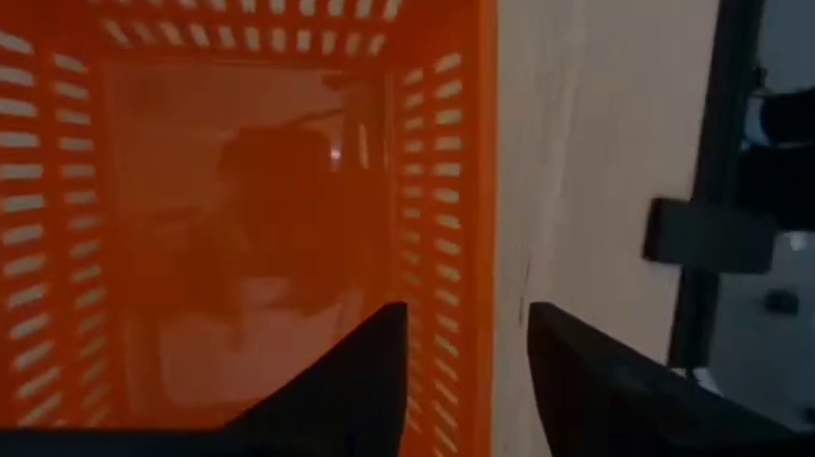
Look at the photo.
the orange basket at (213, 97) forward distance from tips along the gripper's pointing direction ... 2.7 in
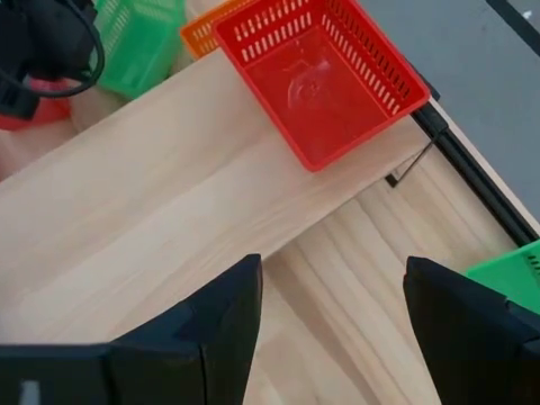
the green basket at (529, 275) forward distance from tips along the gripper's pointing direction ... 11.4 in
